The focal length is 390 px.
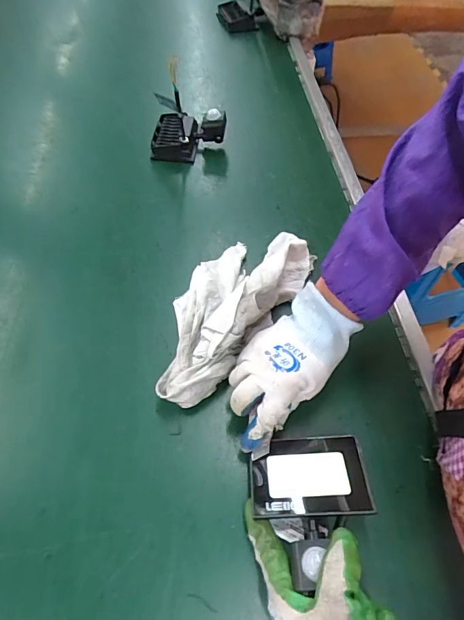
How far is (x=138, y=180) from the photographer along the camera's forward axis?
0.628 m

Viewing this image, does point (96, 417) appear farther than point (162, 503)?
Yes

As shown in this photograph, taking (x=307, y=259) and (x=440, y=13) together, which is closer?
(x=307, y=259)

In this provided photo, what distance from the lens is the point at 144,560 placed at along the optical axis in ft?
1.164

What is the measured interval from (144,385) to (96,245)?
23.3cm

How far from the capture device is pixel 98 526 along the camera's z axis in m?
0.369

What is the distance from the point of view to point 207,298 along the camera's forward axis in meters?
0.475

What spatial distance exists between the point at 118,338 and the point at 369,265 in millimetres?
308

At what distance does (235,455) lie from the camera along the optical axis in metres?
0.410

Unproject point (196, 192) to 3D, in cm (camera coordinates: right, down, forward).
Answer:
(-5.8, -19.1, 62.7)

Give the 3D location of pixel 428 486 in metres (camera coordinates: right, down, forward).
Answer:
(0.202, 0.181, 0.396)

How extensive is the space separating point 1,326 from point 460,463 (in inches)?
20.20

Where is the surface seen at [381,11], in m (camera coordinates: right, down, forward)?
(0.389, -0.775, 1.003)

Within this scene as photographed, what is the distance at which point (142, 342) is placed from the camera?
18.84 inches

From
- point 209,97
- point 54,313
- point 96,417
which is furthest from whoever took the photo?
point 209,97

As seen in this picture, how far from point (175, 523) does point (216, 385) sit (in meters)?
0.138

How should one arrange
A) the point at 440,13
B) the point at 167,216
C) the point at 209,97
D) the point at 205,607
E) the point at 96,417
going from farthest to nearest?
1. the point at 440,13
2. the point at 209,97
3. the point at 167,216
4. the point at 96,417
5. the point at 205,607

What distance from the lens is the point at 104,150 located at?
68.8cm

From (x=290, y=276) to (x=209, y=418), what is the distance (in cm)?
21.4

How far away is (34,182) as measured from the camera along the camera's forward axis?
2.090ft

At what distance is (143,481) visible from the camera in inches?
15.34

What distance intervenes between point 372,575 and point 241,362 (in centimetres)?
23.1

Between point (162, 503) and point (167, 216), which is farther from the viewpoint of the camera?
point (167, 216)
